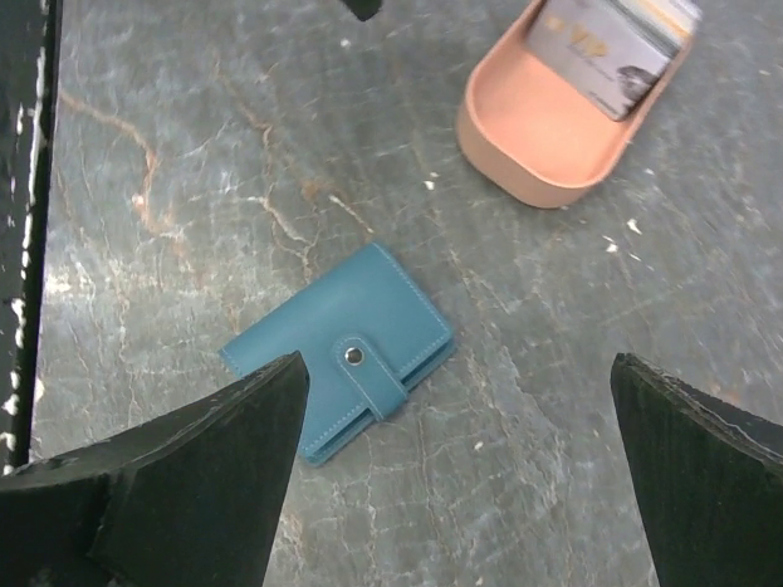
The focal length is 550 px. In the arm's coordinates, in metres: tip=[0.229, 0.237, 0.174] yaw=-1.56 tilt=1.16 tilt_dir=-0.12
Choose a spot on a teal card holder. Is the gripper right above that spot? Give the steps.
Teal card holder: at (367, 329)
Going straight down, the gripper lands at: (385, 402)
Offset right in the image ≈ -0.011 m
Offset up in the image ≈ 0.038 m
Image right, in the arm's axes = (cos(yaw), sin(yaw)) = (cos(-1.56), sin(-1.56)) = (0.011, -1.000)
Image up, in the arm's axes = (-sin(yaw), cos(yaw)) = (1.000, 0.011)
Move = offset right · image right + offset up · image up = -0.011 · (0.011, -1.000) + 0.038 · (1.000, 0.011) = (0.038, 0.011) m
Goal = tip + move = (0.229, 0.237) + (0.038, 0.011) = (0.267, 0.248) m
Length of the move = √(0.038² + 0.011²) = 0.040 m
Lined up (within 0.02 m)? 0.040 ≥ 0.02, so no
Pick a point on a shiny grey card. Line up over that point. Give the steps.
Shiny grey card: at (586, 40)
Going straight down, the gripper lands at: (385, 402)
Offset right in the image ≈ 0.122 m
Offset up in the image ≈ 0.235 m
Image right, in the arm's axes = (cos(yaw), sin(yaw)) = (cos(-1.56), sin(-1.56)) = (0.011, -1.000)
Image up, in the arm's axes = (-sin(yaw), cos(yaw)) = (1.000, 0.011)
Move = offset right · image right + offset up · image up = 0.122 · (0.011, -1.000) + 0.235 · (1.000, 0.011) = (0.236, -0.119) m
Goal = tip + move = (0.229, 0.237) + (0.236, -0.119) = (0.465, 0.118) m
Length of the move = √(0.236² + (-0.119)²) = 0.264 m
Lined up before the move (within 0.02 m)? 0.264 ≥ 0.02, so no
